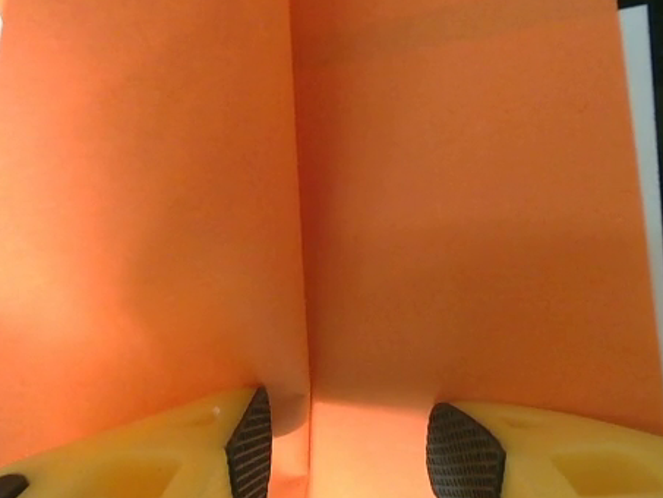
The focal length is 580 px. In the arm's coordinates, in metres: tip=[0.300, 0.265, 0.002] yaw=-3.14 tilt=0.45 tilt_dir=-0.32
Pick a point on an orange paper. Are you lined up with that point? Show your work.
Orange paper: pixel (128, 166)
Where the gripper would land: (371, 407)
Offset right in the image ≈ -0.033 m
Offset up in the image ≈ 0.041 m
Image right, in the arm's axes = (cos(yaw), sin(yaw)) = (cos(-3.14), sin(-3.14)) = (-1.000, -0.002)
Image up, in the arm's axes = (-sin(yaw), cos(yaw)) = (0.002, -1.000)
Move = offset right × image right + offset up × image up = -0.033 × (-1.000, -0.002) + 0.041 × (0.002, -1.000) = (0.033, -0.041) m
Target = tip + move = (0.300, 0.265) + (0.033, -0.041) = (0.333, 0.224) m
Length of the move = √(0.033² + (-0.041)²) = 0.053 m
Lined up (within 0.02 m)? 0.053 ≥ 0.02, so no
